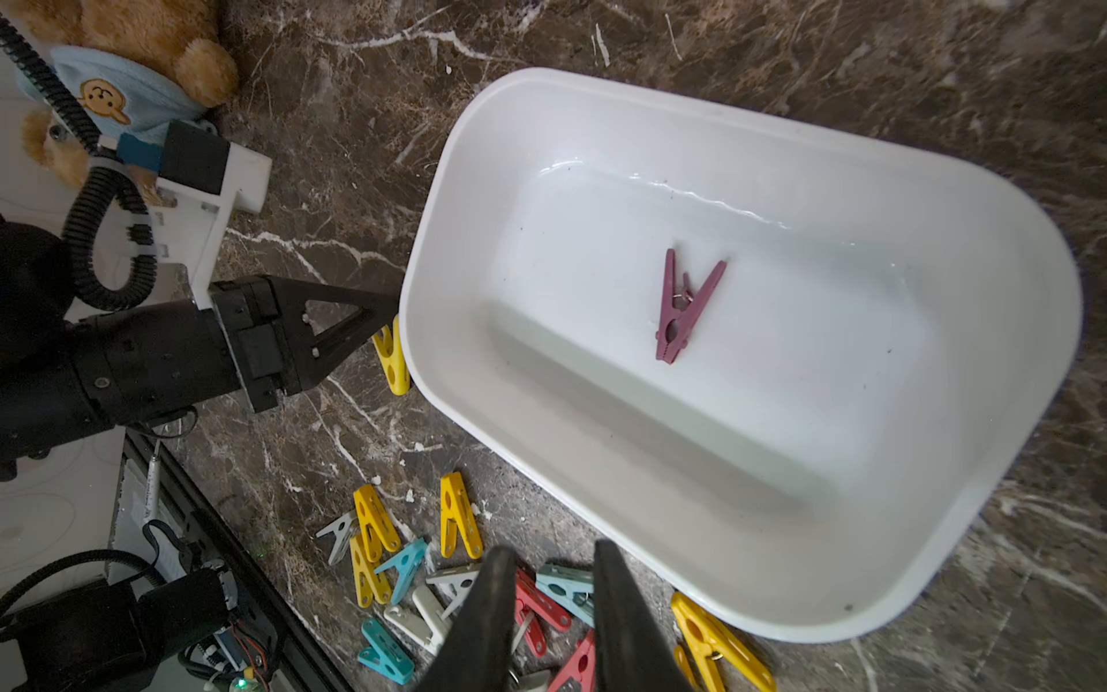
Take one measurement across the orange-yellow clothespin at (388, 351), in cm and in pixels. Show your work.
Actual span ≈ 5.1 cm
Edges: (384, 327), (398, 395)
Span in the image = √((398 − 384)² + (395 − 327)²) = 69 px
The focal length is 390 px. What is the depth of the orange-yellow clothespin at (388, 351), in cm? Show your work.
Distance = focal length × actual span ÷ span in the image = 390 × 5.1 ÷ 69 = 28.8 cm
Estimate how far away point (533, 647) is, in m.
0.247
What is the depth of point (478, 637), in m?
0.065
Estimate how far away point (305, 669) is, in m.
0.374
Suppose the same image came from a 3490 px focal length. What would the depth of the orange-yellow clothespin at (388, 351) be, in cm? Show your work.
Distance = focal length × actual span ÷ span in the image = 3490 × 5.1 ÷ 69 = 258.0 cm
